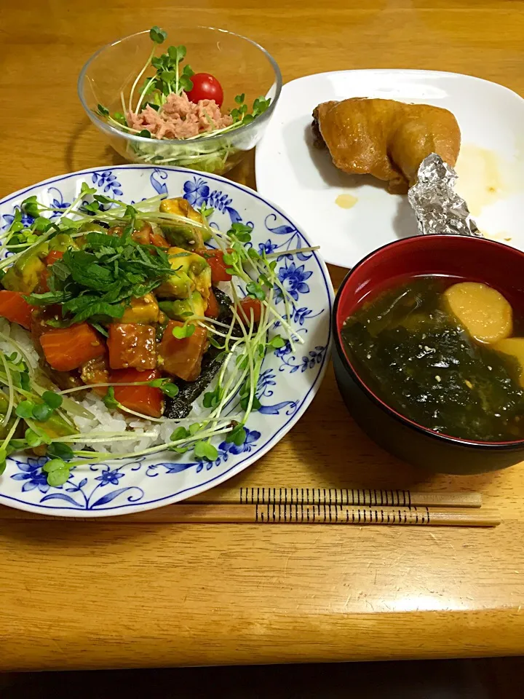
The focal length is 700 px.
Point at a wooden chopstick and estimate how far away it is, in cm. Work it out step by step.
Position in the image: (345, 498)
Endpoints: (192, 498), (480, 500)
Apparent size = √((480 - 192)² + (500 - 498)²) = 288 px
Actual size ≈ 15.8 cm
Distance = focal length · actual size / apparent size = 700 · 15.8 / 288 = 38.4 cm
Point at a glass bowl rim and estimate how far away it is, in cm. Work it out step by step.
Position in the image: (178, 141)
Endpoints: (79, 99), (282, 86)
Apparent size = √((282 - 79)² + (99 - 86)²) = 203 px
Actual size ≈ 14.0 cm
Distance = focal length · actual size / apparent size = 700 · 14.0 / 203 = 48.3 cm
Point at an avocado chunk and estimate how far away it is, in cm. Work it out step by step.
Position in the image: (186, 276)
Endpoints: (171, 298), (199, 255)
Apparent size = √((199 - 171)² + (298 - 255)²) = 51 px
Actual size ≈ 3.0 cm
Distance = focal length · actual size / apparent size = 700 · 3.0 / 51 = 41.2 cm
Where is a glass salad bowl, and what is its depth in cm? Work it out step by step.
Position in the image: (201, 57)
Endpoints: (79, 94), (279, 94)
Apparent size = 279 - 79 = 200 px
Actual size ≈ 15.8 cm
Distance = focal length · actual size / apparent size = 700 · 15.8 / 200 = 55.3 cm
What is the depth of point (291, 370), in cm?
39.6
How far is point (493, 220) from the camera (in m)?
0.511
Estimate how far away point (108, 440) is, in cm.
38.7
